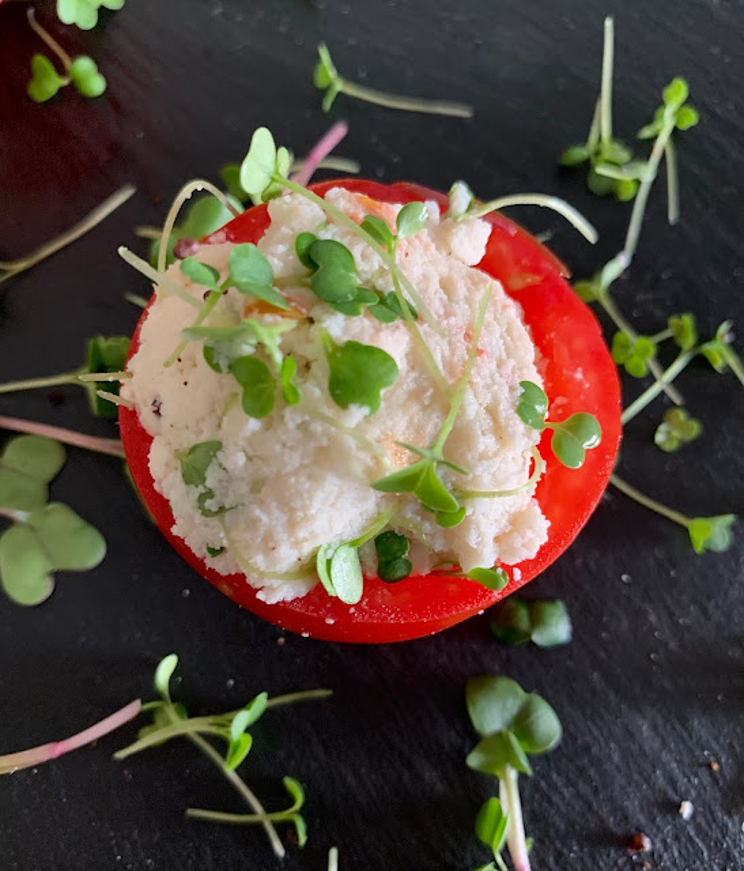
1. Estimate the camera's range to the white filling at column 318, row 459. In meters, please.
0.167 m
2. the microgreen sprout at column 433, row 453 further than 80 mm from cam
yes
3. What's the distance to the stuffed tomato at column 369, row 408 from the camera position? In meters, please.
0.162 m
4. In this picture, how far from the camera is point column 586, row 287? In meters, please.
0.223 m
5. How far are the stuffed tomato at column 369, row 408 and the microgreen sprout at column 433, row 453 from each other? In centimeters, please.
1.0 cm
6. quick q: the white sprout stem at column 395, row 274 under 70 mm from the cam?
no
